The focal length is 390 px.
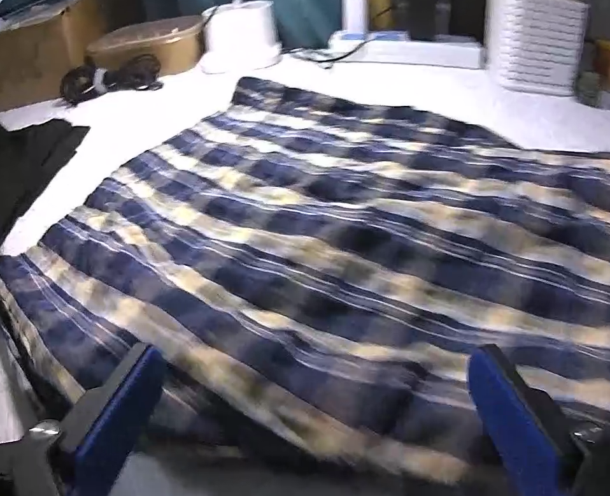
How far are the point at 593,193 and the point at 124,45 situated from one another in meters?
0.531

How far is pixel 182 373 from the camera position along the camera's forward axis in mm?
145

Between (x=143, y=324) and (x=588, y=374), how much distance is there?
18.9 cm

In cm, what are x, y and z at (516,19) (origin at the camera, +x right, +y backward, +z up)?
(21.8, -31.2, 23.7)

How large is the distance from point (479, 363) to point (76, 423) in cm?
10.5

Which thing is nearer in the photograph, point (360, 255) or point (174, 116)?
point (360, 255)

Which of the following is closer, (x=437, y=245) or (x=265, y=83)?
(x=437, y=245)

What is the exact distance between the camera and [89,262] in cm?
20.5

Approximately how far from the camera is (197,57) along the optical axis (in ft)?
1.555

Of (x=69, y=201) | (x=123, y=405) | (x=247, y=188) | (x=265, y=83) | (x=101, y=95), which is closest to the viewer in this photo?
(x=123, y=405)

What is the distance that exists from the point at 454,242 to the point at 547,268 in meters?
0.051

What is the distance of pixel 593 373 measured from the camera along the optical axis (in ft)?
0.396

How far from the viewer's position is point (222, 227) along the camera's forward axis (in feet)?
0.759

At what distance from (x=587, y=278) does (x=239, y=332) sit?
6.76 inches

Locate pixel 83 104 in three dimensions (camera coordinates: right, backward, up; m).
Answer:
(-0.292, -0.429, 0.185)

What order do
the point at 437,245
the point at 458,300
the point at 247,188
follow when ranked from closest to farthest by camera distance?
the point at 458,300 → the point at 437,245 → the point at 247,188

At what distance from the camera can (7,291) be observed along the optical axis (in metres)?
0.191

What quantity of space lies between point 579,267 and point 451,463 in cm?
12.4

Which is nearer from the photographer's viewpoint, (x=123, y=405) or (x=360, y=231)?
(x=123, y=405)

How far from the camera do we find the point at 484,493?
0.358 ft

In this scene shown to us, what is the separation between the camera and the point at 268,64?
1.473 ft

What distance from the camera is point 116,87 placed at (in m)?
0.441

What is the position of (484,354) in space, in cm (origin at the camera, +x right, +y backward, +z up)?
(5.0, -9.8, -3.0)
